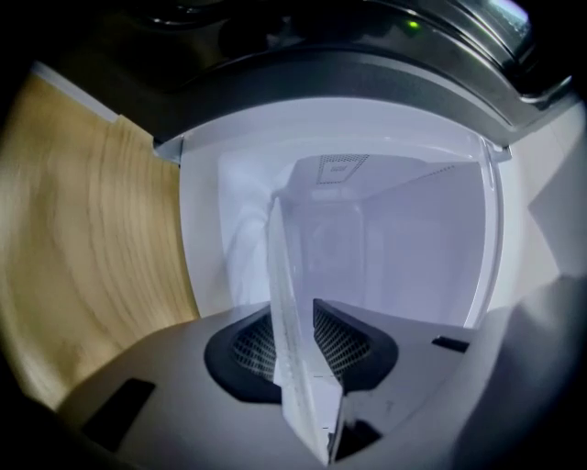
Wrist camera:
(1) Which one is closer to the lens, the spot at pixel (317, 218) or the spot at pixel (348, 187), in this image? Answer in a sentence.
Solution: For the spot at pixel (317, 218) versus the spot at pixel (348, 187), closer to the camera is the spot at pixel (348, 187).
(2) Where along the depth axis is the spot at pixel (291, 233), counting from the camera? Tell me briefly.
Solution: The spot at pixel (291, 233) sits 31.5 centimeters from the camera.
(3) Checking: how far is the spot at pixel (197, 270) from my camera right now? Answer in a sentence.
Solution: The camera is separated from the spot at pixel (197, 270) by 6.9 centimeters.
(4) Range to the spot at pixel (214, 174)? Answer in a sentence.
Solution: The picture puts the spot at pixel (214, 174) at a depth of 6.4 centimeters.
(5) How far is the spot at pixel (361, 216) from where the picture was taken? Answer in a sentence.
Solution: The camera is separated from the spot at pixel (361, 216) by 30.2 centimeters.
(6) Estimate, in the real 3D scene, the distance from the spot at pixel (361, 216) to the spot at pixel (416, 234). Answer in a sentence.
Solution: Taking depth into account, the spot at pixel (361, 216) and the spot at pixel (416, 234) are 14.8 centimeters apart.
